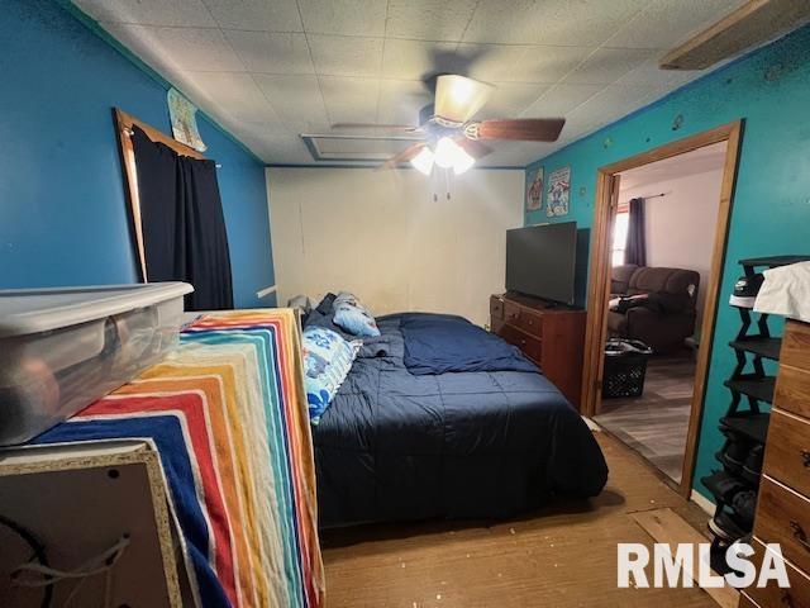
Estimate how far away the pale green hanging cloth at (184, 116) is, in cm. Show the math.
Edge pixels: (169, 88), (203, 152)
Real size ≈ 41.6 cm
Size in the image = √((203 − 169)² + (152 − 88)²) = 72 px
Focal length ≈ 340 px
Depth = focal length × real size / size in the image = 340 × 41.6 / 72 = 196.4 cm
